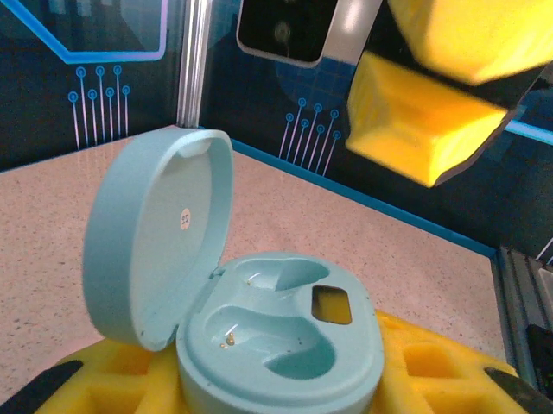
Query: From the camera's point of view, which is nearer: the light-blue charging case at (x=285, y=336) or pixel (x=196, y=248)? Return JSON.
Result: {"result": "light-blue charging case at (x=285, y=336)"}
Query: From this vantage point, how far off is pixel (x=122, y=399) in mm? Return JSON.
Result: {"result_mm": 54}
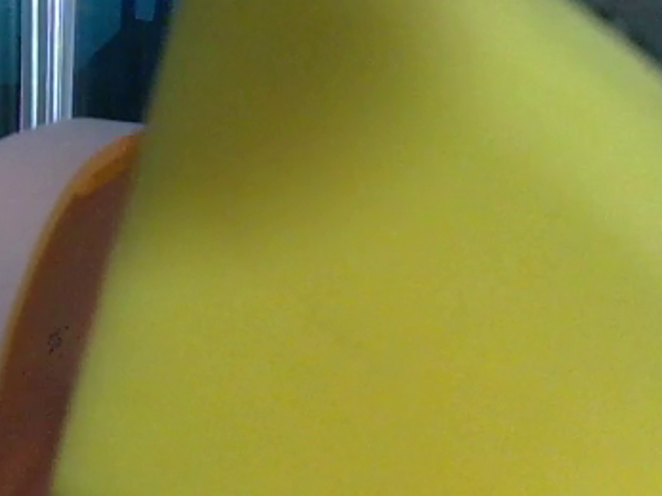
Query: From the camera's point of view, which is nearer: pixel (x=514, y=495) or pixel (x=105, y=82)? Return JSON.
Result: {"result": "pixel (x=514, y=495)"}
Query: From this vantage point, how far off is pixel (x=422, y=353) in mm? Return JSON.
Result: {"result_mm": 31}
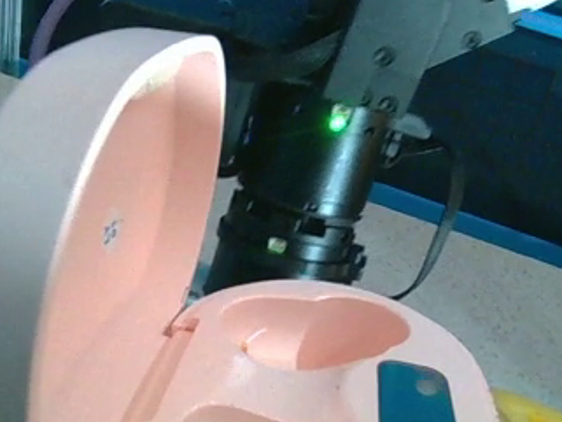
Query: From the camera's point of view, which is nearer: pixel (x=349, y=277) or pixel (x=314, y=77)? Return JSON.
Result: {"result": "pixel (x=314, y=77)"}
Query: From this vantage point, how far off is pixel (x=77, y=90) in mm? Return JSON.
Result: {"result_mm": 55}
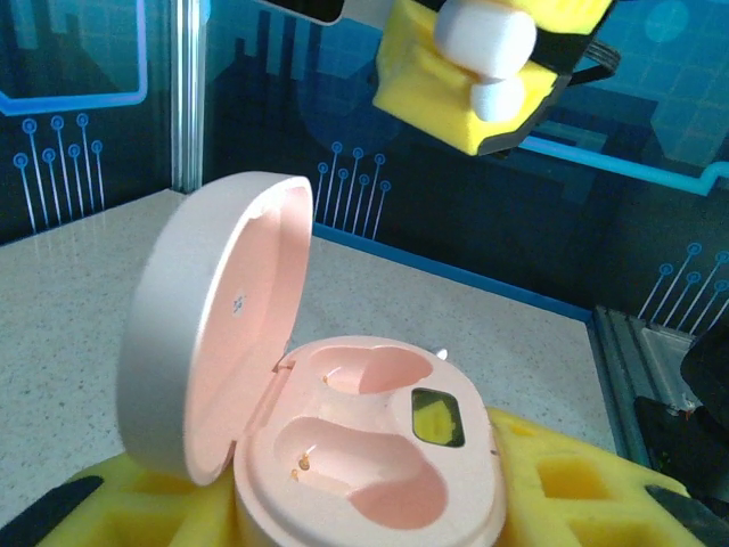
Query: From the camera's point of view, which is nearer: pixel (x=532, y=489) or pixel (x=433, y=251)? Return JSON.
Result: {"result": "pixel (x=532, y=489)"}
Query: From this vantage point, how far off is pixel (x=411, y=411) in mm? Return JSON.
Result: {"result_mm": 74}
